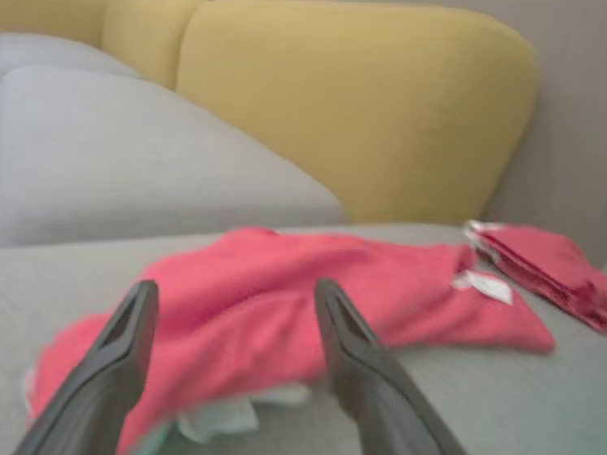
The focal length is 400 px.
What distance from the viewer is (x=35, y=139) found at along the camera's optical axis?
1.868 feet

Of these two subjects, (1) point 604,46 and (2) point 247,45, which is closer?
(1) point 604,46

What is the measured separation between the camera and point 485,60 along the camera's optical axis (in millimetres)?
716

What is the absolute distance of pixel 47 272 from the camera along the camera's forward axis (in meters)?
0.256

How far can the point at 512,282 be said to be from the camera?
0.466m

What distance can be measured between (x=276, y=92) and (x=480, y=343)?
2.714 ft

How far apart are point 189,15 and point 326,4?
70.9 centimetres

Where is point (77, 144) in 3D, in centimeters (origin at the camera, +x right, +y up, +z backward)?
(-33.9, 12.8, -56.5)

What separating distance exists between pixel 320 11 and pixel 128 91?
53.7cm

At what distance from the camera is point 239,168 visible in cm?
67.4

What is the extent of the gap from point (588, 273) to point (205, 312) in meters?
0.434

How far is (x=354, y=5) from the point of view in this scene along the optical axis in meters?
0.920

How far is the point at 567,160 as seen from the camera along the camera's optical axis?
2.770ft

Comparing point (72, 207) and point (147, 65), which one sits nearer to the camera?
point (72, 207)

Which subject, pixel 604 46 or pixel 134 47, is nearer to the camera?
pixel 604 46

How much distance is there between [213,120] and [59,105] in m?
0.387

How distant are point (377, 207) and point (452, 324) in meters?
0.495

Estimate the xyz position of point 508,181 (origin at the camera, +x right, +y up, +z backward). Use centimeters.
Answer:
(42.3, 9.3, -91.8)

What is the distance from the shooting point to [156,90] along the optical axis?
3.988ft

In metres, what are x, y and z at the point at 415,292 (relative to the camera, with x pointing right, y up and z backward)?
(0.076, -0.046, -0.291)

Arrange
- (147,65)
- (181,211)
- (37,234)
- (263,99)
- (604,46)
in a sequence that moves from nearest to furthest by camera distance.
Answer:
(37,234) < (181,211) < (604,46) < (263,99) < (147,65)

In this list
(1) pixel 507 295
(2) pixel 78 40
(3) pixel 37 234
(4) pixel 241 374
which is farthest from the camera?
(2) pixel 78 40

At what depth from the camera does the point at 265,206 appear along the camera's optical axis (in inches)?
24.41
